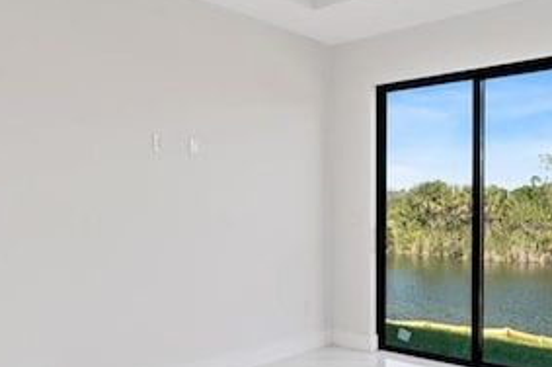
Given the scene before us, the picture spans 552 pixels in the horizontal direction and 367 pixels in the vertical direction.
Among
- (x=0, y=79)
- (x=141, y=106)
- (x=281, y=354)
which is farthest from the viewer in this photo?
(x=281, y=354)

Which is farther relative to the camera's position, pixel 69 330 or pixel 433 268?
pixel 433 268

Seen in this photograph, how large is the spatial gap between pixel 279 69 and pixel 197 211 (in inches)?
57.8

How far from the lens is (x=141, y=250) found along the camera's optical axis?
13.8 ft

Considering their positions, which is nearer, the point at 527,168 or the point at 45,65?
the point at 45,65

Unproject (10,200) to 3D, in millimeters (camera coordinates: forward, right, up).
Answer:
(3548, -1469, -97)

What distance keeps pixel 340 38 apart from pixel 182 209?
2.19 m

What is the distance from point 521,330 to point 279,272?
193 cm

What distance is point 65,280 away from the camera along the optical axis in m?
3.78

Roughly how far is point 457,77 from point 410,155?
29.4 inches

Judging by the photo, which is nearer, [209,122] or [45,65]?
[45,65]

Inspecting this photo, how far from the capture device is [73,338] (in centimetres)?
380

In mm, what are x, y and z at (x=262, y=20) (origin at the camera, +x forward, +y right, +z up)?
(5099, -105, 1280)

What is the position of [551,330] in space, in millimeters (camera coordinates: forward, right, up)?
(4518, 2000, -1074)

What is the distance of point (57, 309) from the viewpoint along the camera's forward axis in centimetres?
373

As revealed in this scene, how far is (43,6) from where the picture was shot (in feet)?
12.2

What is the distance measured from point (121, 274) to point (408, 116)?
109 inches

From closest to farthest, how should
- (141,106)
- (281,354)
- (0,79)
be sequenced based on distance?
(0,79) → (141,106) → (281,354)

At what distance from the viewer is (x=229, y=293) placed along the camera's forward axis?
15.7 feet

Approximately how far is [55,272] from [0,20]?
1.44 metres

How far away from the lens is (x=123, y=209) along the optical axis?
4.10 meters

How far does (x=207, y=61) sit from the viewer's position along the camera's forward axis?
15.4ft

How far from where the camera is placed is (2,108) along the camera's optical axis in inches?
139
